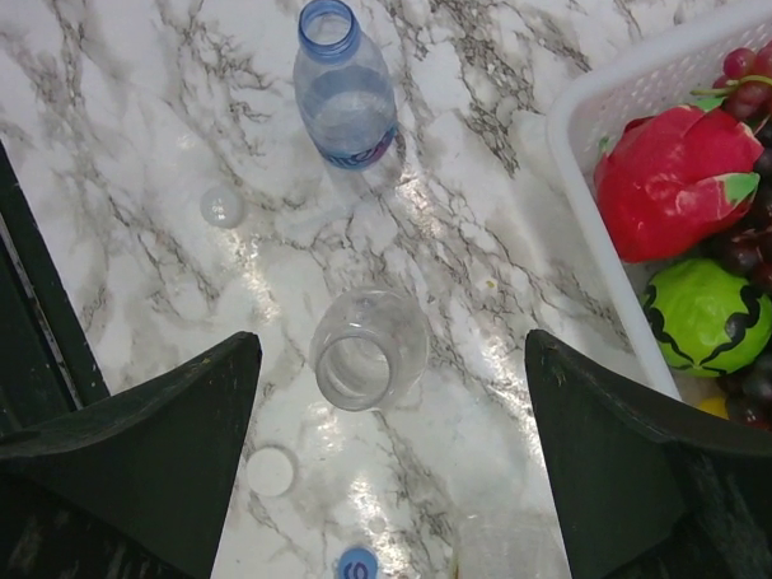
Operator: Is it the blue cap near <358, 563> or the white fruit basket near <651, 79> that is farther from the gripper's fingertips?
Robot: the blue cap
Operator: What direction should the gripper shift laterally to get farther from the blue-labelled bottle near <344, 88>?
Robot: right
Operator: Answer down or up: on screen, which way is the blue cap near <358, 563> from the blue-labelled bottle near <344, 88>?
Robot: down
